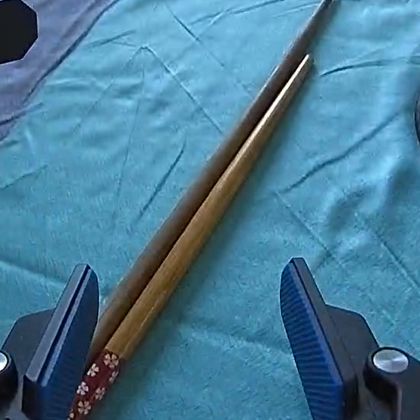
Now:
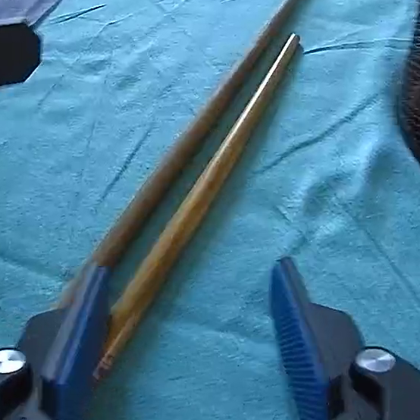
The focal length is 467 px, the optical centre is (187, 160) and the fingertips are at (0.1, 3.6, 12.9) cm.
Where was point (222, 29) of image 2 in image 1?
[249, 51]
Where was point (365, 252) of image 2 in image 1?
[386, 265]
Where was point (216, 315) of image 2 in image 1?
[245, 326]
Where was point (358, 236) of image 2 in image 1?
[380, 249]
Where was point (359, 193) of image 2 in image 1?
[380, 209]
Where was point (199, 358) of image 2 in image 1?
[226, 368]
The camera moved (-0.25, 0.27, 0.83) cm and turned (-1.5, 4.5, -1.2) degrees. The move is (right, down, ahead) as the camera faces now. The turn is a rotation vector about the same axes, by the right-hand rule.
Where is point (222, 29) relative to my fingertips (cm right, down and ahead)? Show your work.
Match in image 1: (249, 51)
Lens distortion: too large to triangulate
Depth by eye ≈ 18.4 cm
Right of the camera = (x - centre x) * depth / focal length = (222 - 187) * 18.4 / 467 = 1.4 cm
Down from the camera = (y - centre y) * depth / focal length = (29 - 160) * 18.4 / 467 = -5.2 cm
From the fingertips = (right, down, depth) - fingertips = (1.4, -5.2, 18.4) - (0.1, 3.6, 12.9) = (1.3, -8.8, 5.5) cm
Is that point where the fingertips would close? no
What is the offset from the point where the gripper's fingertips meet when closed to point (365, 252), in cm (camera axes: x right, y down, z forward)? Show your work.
Match in image 1: (386, 265)
Lens distortion: too large to triangulate
Depth by eye ≈ 12.5 cm
Right of the camera ≈ 5.1 cm
Down from the camera ≈ 2.6 cm
From the fingertips = (right, down, depth) - fingertips = (5.1, 2.6, 12.5) - (0.1, 3.6, 12.9) = (5.0, -1.0, -0.4) cm
Is that point where the fingertips would close? maybe
